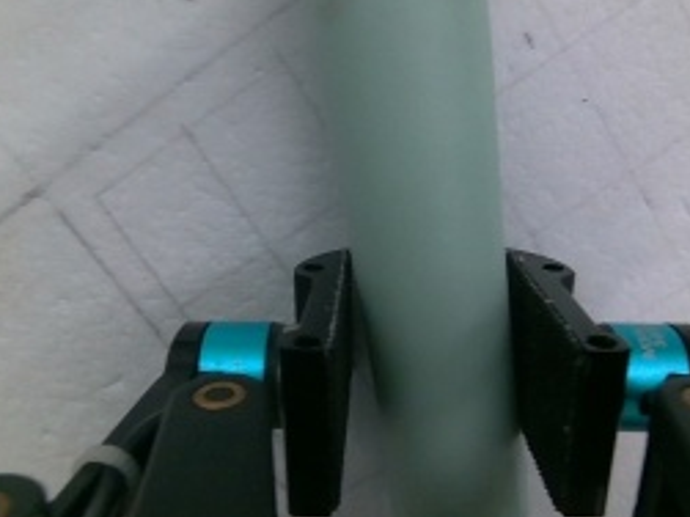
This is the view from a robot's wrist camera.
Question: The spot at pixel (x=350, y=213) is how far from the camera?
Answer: Somewhere near 7.8 centimetres.

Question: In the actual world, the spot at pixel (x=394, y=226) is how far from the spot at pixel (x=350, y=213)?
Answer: About 0.8 centimetres apart.

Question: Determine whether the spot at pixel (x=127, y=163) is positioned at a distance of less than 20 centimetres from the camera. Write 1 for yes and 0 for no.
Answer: 1

